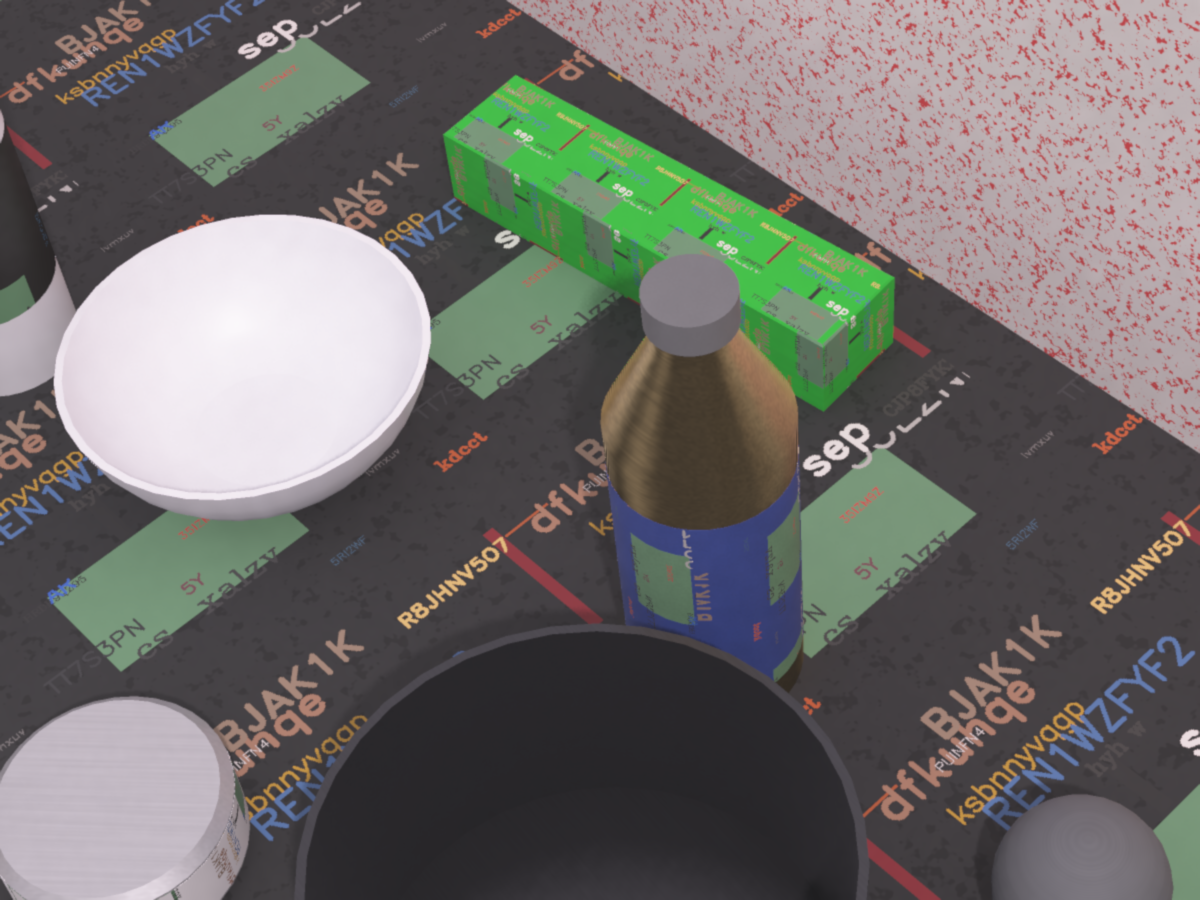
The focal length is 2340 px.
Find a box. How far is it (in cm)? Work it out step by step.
Position in the image: (660, 215)
Edge pixels: (463, 118), (879, 355)
Span in pixels = sqrt((879 - 463)^2 + (355 - 118)^2) = 479 px
Real span: about 20.4 cm
Depth = focal length * real span / span in pixels = 2340 * 20.4 / 479 = 99.7 cm
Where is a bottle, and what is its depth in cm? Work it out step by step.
Position in the image: (706, 475)
Edge pixels: (607, 478), (799, 471)
Span in pixels = sqrt((799 - 607)^2 + (478 - 471)^2) = 192 px
Real span: about 6.2 cm
Depth = focal length * real span / span in pixels = 2340 * 6.2 / 192 = 75.6 cm
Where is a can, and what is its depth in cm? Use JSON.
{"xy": [122, 807], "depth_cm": 78.6}
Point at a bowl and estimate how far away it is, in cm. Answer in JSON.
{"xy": [245, 366], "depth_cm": 94.9}
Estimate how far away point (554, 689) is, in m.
0.765
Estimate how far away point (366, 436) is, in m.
0.915
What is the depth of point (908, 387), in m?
0.920
